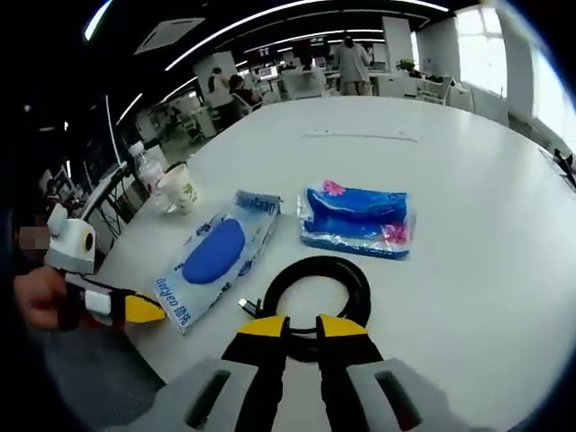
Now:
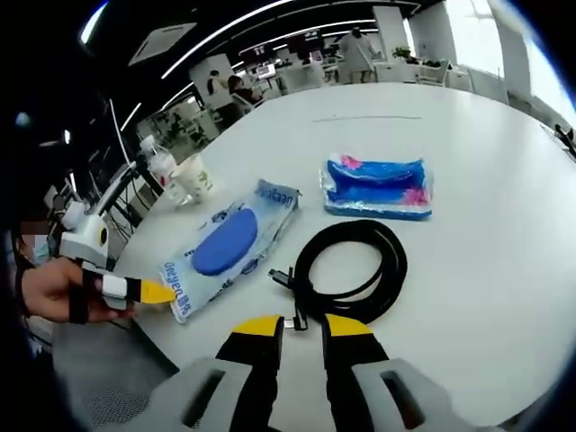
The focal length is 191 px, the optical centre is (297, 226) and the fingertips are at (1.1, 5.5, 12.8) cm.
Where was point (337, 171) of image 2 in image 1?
[316, 200]
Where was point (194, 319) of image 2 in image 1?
[184, 334]
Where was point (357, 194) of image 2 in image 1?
[334, 227]
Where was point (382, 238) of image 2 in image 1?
[353, 277]
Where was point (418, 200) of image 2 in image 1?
[397, 237]
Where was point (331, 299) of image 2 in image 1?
[295, 333]
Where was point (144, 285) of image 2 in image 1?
[128, 304]
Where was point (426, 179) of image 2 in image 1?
[408, 216]
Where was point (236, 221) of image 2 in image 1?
[221, 232]
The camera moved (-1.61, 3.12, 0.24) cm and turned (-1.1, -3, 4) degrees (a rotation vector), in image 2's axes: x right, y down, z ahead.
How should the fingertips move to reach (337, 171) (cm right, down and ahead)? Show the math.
Match in image 1: (316, 200)
Lens distortion: too large to triangulate
Estimated depth: about 23.0 cm
Right of the camera: about 5.0 cm
Down from the camera: about -6.9 cm
From the fingertips = (right, down, depth) - fingertips = (5.0, -6.9, 23.0) - (1.1, 5.5, 12.8) = (3.9, -12.4, 10.2) cm
Would the fingertips close on that exact spot? no
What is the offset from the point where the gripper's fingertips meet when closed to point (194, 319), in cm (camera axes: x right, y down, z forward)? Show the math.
Match in image 1: (184, 334)
Lens distortion: too large to triangulate
Estimated depth: about 18.1 cm
Right of the camera: about -12.1 cm
Down from the camera: about 11.1 cm
From the fingertips = (right, down, depth) - fingertips = (-12.1, 11.1, 18.1) - (1.1, 5.5, 12.8) = (-13.2, 5.6, 5.3) cm
Would the fingertips close on that exact spot? no
